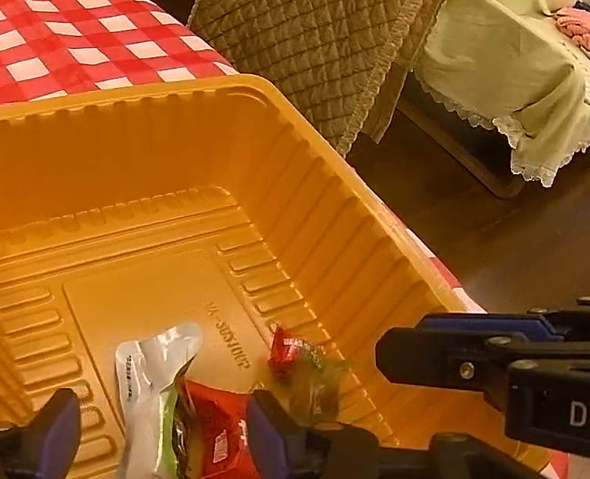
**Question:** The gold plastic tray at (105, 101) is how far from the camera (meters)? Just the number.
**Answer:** 0.290

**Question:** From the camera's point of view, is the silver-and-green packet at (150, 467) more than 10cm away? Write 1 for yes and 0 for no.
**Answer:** 1

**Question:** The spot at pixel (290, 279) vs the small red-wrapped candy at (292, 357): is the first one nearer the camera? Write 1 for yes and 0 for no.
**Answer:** 0

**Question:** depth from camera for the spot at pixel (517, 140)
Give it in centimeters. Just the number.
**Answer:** 177.7

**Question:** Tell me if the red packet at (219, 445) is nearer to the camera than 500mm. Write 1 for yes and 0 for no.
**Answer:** 1

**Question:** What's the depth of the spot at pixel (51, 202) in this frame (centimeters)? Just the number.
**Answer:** 29.7

